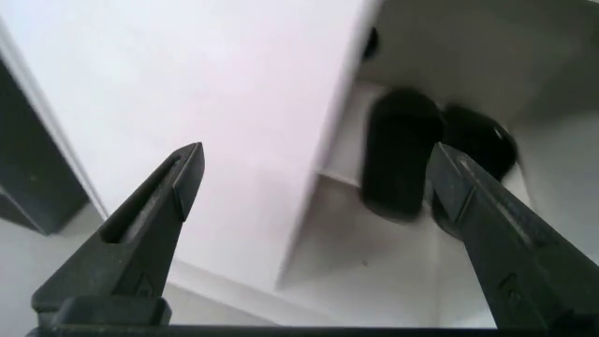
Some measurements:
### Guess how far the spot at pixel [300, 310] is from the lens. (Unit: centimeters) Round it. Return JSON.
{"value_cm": 38}

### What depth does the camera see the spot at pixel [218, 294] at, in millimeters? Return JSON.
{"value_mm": 377}

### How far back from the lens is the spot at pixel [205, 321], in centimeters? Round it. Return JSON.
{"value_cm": 37}

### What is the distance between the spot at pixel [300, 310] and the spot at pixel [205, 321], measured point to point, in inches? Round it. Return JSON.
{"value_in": 5}

